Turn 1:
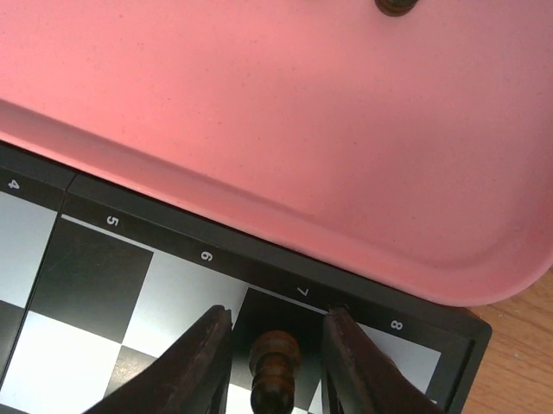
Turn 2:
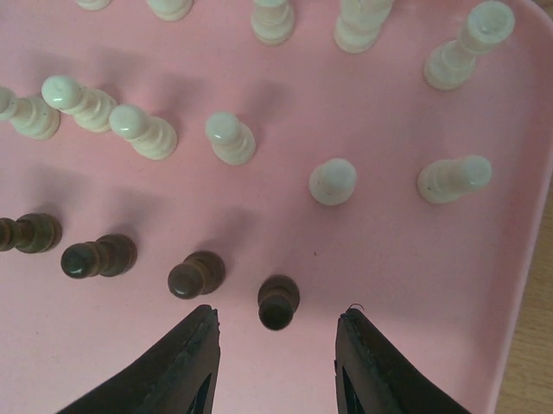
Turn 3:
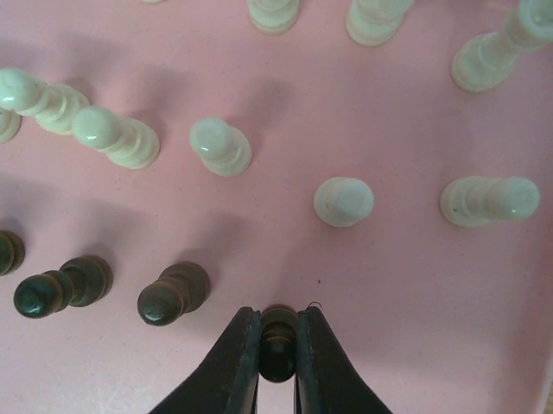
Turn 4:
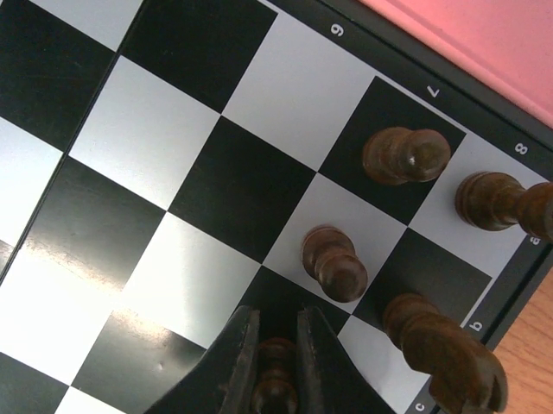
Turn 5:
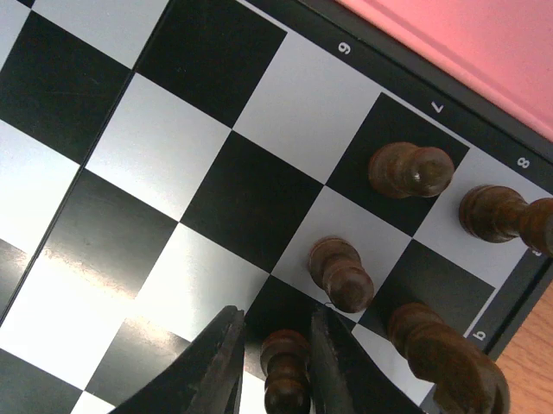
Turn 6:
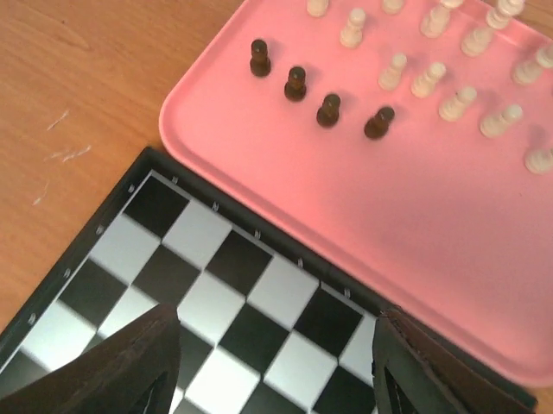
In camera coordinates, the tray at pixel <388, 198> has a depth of 9.0 in.
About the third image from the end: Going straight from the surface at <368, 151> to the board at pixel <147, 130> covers 2.4 in.
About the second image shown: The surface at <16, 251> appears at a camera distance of 5.2 in.
